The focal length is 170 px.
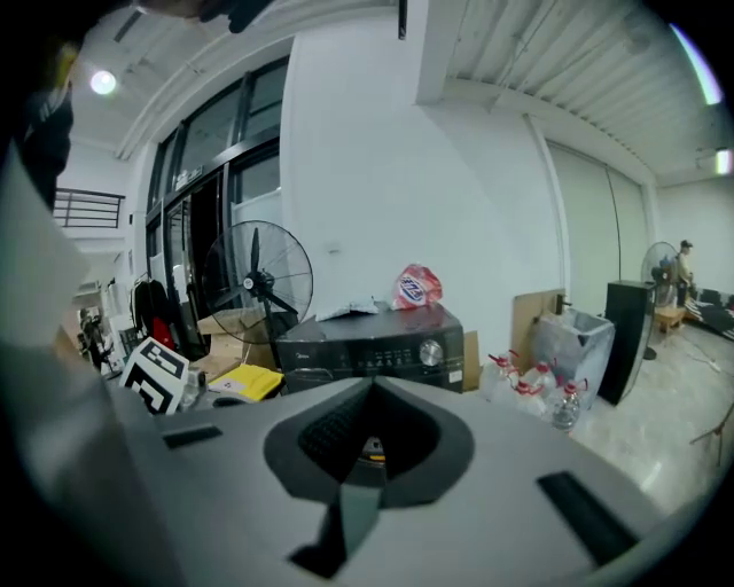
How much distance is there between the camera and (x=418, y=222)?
1.150 m

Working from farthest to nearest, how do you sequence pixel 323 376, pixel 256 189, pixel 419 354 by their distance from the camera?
pixel 256 189 > pixel 323 376 > pixel 419 354

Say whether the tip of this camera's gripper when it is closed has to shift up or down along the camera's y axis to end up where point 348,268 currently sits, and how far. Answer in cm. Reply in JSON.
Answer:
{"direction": "up", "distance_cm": 22.0}

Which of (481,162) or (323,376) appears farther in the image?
(481,162)

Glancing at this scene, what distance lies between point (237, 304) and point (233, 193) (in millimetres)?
1318

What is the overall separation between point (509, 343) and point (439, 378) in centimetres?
121.9

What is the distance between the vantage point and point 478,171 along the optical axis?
1054 mm

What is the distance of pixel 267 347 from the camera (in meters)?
1.472

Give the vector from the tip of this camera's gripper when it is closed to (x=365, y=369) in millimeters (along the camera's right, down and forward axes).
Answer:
(-18, 174, 372)

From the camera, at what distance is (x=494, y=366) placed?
0.901 meters

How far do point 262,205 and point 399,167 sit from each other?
4.760 feet

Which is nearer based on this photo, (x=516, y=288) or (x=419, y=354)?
(x=419, y=354)

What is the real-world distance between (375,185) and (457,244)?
726 mm

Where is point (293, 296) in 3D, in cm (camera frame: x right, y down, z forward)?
(-51.7, 2.8, 104.7)

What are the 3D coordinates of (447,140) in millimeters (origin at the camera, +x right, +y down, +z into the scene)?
(576, -1184, 1031)

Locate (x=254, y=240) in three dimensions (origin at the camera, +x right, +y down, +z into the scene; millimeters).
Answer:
(-743, -321, 925)

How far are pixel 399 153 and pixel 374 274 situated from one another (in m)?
0.941

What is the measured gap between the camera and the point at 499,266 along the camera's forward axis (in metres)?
1.145

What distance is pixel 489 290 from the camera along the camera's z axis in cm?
117.5

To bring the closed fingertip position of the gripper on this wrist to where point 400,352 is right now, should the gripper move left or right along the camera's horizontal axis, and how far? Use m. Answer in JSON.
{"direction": "right", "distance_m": 0.082}

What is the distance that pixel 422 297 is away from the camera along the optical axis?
28.58 inches

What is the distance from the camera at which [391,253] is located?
1196 mm

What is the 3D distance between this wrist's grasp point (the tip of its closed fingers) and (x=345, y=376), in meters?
0.442

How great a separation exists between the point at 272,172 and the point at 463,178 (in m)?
1.942

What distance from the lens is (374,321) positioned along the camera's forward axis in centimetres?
61.9

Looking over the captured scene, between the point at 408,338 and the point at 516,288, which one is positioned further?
the point at 516,288

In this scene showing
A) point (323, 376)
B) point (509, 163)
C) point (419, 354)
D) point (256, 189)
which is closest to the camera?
point (419, 354)
